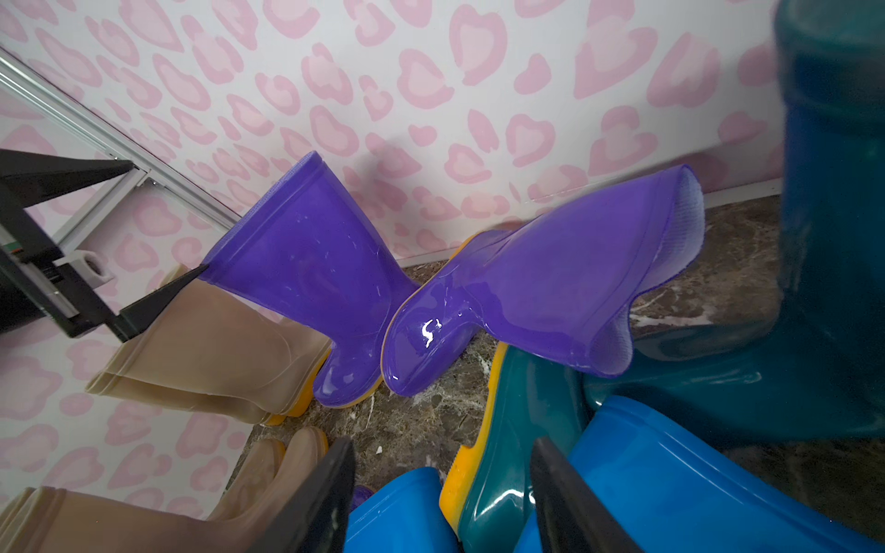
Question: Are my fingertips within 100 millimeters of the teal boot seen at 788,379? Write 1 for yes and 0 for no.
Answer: 0

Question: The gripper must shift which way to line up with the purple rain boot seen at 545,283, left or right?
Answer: right

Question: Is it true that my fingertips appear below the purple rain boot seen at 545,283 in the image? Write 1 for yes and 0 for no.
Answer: 1

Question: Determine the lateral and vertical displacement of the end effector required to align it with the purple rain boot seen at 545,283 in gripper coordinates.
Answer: right 83 millimeters, then down 26 millimeters

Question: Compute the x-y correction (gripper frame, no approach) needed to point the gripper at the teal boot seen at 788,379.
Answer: right 192 millimeters, then down 35 millimeters

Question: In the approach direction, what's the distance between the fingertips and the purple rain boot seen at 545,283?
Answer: 158 millimeters

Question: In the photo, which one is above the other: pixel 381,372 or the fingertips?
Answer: pixel 381,372

